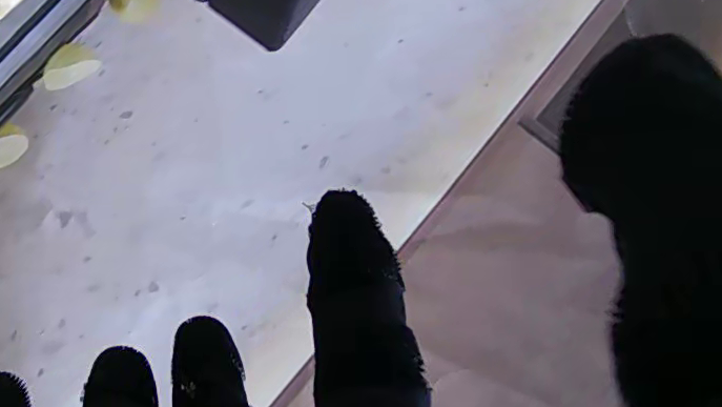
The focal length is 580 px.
The spot at pixel column 173, row 146 — depth?
A. 209 mm
B. 409 mm
Answer:
B.
Tell me if the spot at pixel column 191, row 100 is beyond 200 mm from the camera.
A. No
B. Yes
Answer:
B.
What's the depth to the spot at pixel column 358, row 134?
A. 880 mm
B. 1807 mm
C. 209 mm
D. 429 mm
Answer:
D.
What distance is there between the spot at pixel column 150, row 41 and the spot at pixel column 358, row 134?
A. 742 mm
B. 1518 mm
C. 178 mm
D. 363 mm
Answer:
C.
What is the depth value of the spot at pixel column 245, row 189?
A. 266 mm
B. 410 mm
Answer:
B.
